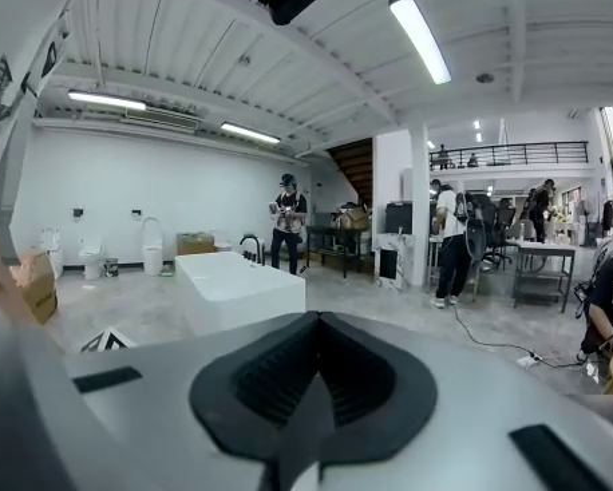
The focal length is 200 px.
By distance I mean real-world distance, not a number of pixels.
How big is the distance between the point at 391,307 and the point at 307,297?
3.370 feet

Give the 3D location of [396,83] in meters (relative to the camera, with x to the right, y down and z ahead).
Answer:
(1.152, -2.070, 1.955)

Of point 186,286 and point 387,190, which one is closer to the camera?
point 186,286

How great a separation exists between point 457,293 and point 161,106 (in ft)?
17.05

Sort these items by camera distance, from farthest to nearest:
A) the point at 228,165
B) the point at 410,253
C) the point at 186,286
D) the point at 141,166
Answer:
the point at 228,165 → the point at 141,166 → the point at 410,253 → the point at 186,286

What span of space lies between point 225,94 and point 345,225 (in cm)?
292.1

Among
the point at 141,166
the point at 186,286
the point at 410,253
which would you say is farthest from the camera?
the point at 141,166

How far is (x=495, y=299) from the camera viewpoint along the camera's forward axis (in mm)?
1987

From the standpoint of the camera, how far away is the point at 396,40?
49.50 inches

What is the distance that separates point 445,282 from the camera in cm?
202.3

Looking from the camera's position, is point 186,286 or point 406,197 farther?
point 406,197

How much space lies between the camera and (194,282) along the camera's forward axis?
1.41m

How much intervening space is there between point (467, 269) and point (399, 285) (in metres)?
0.93

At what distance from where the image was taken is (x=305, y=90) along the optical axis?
232.6 cm

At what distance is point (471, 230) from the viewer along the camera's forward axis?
1.80 m

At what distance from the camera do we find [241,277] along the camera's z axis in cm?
161.4

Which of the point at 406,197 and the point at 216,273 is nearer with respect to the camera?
the point at 216,273

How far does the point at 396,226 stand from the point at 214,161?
3976mm

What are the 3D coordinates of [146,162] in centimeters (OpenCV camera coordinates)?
(-317.6, -151.0, 322.3)

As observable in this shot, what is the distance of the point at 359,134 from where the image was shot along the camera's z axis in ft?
10.53

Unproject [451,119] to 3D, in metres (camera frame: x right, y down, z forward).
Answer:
(2.163, -1.828, 2.213)

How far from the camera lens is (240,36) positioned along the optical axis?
134.2 cm

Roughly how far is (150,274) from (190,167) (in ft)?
7.38
